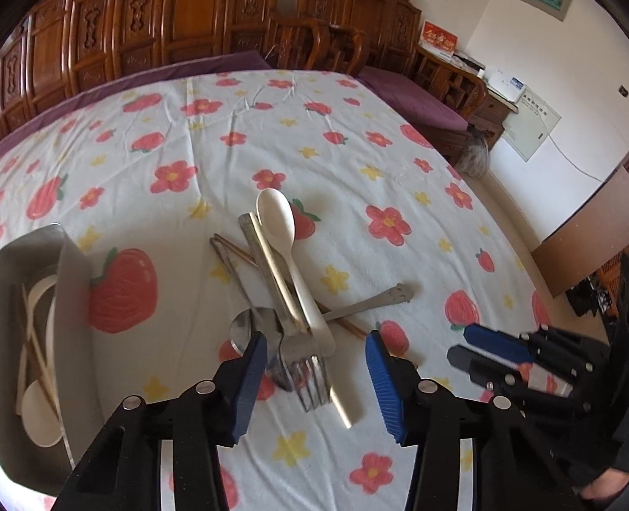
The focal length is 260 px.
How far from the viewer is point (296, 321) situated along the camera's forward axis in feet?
0.616

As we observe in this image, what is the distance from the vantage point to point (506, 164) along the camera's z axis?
50.20 inches

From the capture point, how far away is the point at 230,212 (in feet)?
0.781

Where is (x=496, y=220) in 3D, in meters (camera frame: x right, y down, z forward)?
(1.085, -0.228, 1.268)

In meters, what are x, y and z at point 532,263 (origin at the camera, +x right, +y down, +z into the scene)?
(1.325, 0.024, 1.169)

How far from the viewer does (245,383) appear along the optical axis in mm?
82

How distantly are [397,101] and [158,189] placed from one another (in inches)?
32.37

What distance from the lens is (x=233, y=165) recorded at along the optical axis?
0.902ft

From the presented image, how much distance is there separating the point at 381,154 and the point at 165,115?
34.1 cm

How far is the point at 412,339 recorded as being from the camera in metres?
0.207

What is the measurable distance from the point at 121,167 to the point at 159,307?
0.667 ft

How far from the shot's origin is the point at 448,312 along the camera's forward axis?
9.07 inches

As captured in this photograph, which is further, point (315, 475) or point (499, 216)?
point (499, 216)

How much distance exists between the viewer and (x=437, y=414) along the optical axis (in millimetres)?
60

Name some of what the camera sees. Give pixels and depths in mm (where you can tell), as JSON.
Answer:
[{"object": "steel spoon", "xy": [364, 304], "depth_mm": 213}, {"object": "pale chopstick", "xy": [296, 317], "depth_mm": 189}, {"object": "fork", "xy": [307, 373], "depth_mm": 165}, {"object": "flowered tablecloth", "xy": [360, 154], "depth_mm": 340}, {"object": "grey tray", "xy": [75, 280]}, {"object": "white spoon", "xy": [282, 238], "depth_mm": 228}]

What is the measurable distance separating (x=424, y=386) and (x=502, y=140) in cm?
184.5

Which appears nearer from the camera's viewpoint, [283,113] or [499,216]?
[283,113]

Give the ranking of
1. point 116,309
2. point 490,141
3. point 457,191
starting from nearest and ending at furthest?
point 116,309
point 457,191
point 490,141
